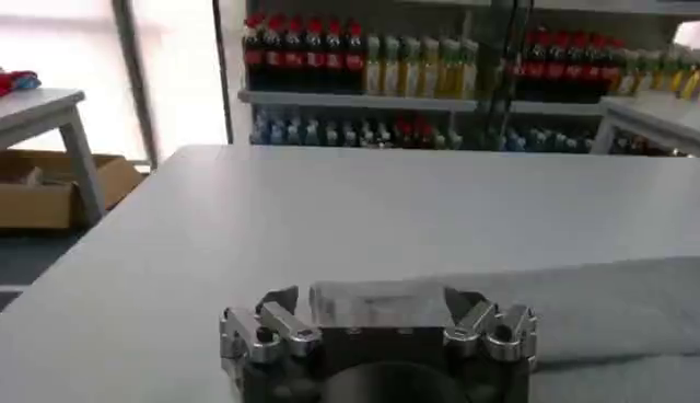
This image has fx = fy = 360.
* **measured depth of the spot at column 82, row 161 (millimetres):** 987
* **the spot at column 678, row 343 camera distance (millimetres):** 275
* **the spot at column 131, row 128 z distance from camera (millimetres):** 1974
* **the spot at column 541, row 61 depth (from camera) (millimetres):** 1339
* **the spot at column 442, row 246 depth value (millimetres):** 391
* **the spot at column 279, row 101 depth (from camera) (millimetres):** 1310
